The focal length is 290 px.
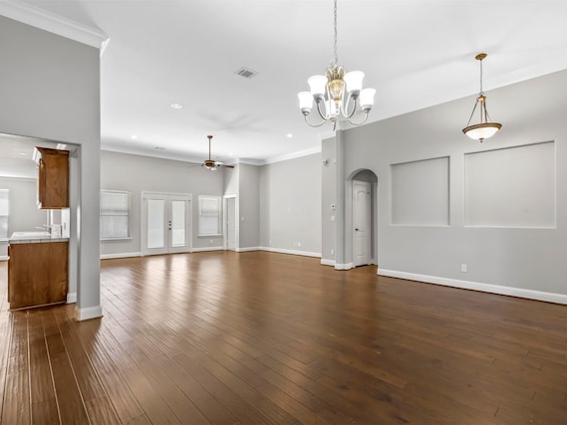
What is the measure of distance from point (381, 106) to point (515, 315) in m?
4.03

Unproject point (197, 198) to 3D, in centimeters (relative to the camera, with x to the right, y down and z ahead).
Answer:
(-306, -50, 1040)

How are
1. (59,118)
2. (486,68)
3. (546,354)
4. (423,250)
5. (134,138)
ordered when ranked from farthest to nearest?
(134,138), (423,250), (486,68), (59,118), (546,354)

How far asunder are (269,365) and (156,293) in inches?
118

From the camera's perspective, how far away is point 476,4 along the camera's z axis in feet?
9.39

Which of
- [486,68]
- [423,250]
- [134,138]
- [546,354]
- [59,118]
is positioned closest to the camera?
[546,354]

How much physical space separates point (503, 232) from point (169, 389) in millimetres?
4932

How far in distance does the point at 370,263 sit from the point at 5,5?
748cm

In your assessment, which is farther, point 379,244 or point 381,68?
point 379,244

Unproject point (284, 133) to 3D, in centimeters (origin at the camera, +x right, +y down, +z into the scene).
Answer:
(3, -202, 738)

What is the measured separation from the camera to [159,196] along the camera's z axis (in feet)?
31.2

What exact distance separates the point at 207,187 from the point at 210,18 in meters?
7.91

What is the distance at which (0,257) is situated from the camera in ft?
28.5

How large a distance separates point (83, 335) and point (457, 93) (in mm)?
6239

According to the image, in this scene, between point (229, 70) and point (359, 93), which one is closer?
point (359, 93)

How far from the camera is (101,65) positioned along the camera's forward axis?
408 cm

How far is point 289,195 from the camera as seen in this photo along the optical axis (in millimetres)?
9771

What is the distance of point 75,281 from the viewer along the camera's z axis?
169 inches

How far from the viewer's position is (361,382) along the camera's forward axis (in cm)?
207

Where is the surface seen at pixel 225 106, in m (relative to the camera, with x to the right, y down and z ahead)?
(-1.11, -2.03, 5.57)

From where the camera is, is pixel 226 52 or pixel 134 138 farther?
pixel 134 138

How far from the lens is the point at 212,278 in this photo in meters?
5.77

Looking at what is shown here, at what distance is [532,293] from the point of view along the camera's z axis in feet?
13.6
